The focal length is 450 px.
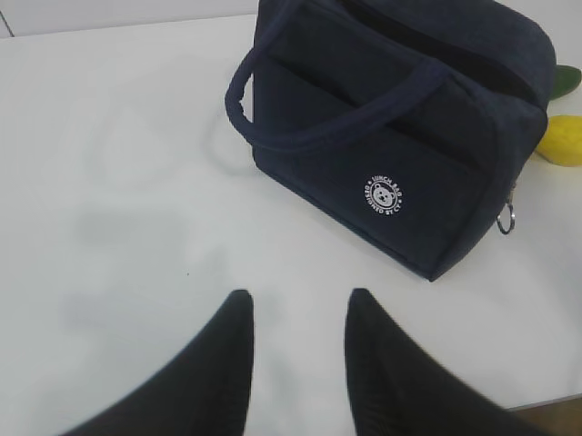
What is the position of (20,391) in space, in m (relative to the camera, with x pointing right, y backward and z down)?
(-0.217, -0.362, 0.152)

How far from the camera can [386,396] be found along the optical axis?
76mm

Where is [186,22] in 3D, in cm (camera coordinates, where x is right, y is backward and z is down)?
(-15.3, -66.0, -26.5)

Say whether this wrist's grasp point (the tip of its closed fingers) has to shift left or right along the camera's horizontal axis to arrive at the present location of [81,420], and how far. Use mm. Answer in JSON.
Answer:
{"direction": "left", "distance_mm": 165}

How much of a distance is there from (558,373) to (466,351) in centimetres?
7.4

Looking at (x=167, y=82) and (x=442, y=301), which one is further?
(x=167, y=82)

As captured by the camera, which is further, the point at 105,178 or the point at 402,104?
the point at 105,178

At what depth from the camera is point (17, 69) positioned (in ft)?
1.97

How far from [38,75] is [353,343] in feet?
2.06

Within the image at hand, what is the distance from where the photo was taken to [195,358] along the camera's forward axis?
0.277ft

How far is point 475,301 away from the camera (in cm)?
40.3

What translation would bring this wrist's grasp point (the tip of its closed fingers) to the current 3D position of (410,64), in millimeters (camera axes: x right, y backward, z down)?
(76, -176, -127)

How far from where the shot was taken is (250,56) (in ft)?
1.21

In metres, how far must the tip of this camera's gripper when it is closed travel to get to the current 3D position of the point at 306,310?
0.28

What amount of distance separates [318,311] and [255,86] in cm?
21.1

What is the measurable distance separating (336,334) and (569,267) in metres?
0.23

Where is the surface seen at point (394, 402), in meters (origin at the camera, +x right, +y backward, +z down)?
(0.016, -0.071, 0.031)

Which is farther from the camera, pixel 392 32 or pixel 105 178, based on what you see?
pixel 105 178

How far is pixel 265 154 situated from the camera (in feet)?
1.53

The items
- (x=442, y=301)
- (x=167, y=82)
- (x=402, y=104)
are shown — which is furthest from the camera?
(x=167, y=82)

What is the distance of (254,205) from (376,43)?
0.22m

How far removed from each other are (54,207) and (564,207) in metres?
0.53

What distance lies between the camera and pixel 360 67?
32.6 centimetres

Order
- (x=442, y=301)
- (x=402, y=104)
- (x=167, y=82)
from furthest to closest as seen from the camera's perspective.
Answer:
(x=167, y=82), (x=442, y=301), (x=402, y=104)

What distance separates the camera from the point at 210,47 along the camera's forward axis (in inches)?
24.56

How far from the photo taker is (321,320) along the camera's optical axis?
393 mm

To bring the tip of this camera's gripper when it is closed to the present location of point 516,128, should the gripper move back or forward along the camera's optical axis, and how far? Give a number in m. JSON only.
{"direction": "forward", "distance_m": 0.174}
